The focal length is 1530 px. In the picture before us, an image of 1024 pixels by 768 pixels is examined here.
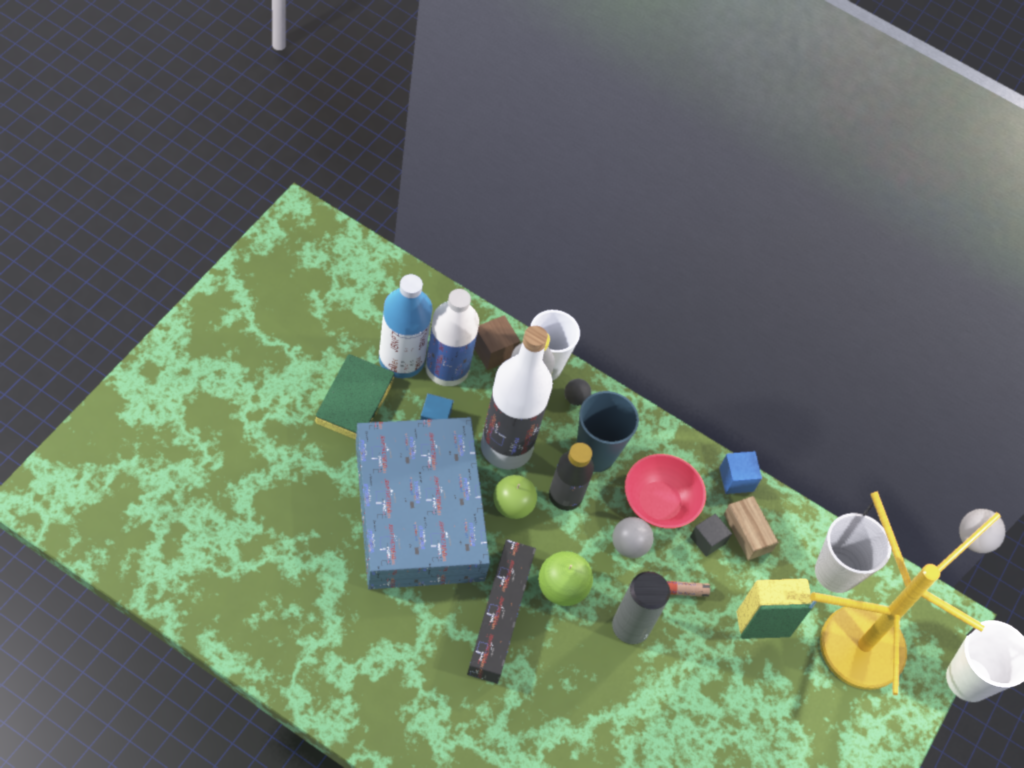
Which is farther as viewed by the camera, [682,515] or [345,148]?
[345,148]

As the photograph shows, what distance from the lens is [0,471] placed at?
276.2 centimetres

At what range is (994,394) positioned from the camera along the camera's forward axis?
2368mm

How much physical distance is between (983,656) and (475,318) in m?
0.819

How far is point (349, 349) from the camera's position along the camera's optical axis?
2250 mm

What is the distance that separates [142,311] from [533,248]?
78.6 cm

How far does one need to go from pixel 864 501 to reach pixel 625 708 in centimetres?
91.6

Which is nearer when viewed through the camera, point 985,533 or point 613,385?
point 985,533

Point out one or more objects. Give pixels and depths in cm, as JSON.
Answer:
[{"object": "cup", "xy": [853, 550], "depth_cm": 205.9}, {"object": "box", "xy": [501, 612], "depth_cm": 203.2}]

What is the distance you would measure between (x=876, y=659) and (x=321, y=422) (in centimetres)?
83.8

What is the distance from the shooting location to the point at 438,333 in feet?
7.001

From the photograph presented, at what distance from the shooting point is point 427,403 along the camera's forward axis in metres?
2.176

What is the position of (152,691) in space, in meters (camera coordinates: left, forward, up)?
(0.610, 2.595, -0.522)

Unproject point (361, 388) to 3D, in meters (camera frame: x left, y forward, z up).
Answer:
(0.216, 2.191, -0.006)

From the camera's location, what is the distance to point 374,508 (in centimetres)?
205.7

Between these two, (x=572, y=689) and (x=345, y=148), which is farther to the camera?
(x=345, y=148)

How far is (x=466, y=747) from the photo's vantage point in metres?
1.972

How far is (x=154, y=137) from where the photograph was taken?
318.2cm
